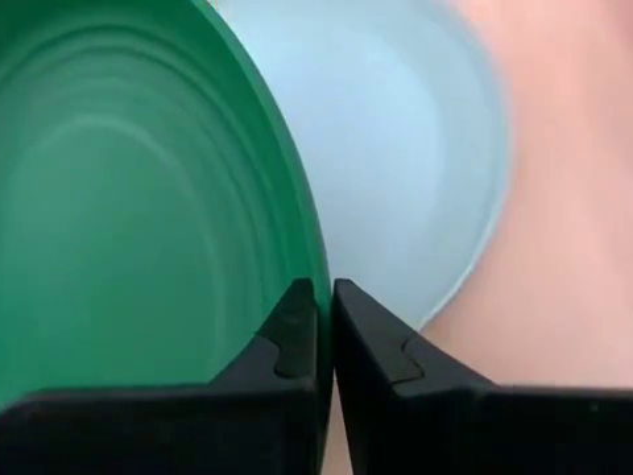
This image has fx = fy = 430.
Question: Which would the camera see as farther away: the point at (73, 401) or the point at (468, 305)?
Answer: The point at (468, 305).

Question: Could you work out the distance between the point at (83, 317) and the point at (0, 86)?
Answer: 102 mm.

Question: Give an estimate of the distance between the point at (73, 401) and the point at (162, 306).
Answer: 115 mm.

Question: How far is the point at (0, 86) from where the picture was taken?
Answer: 167 mm.

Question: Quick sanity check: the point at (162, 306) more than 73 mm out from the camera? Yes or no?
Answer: Yes.

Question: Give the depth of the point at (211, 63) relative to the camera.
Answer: 136 mm.

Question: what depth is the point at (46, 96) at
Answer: 162 mm.

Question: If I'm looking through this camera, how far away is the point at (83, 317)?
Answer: 155 mm.

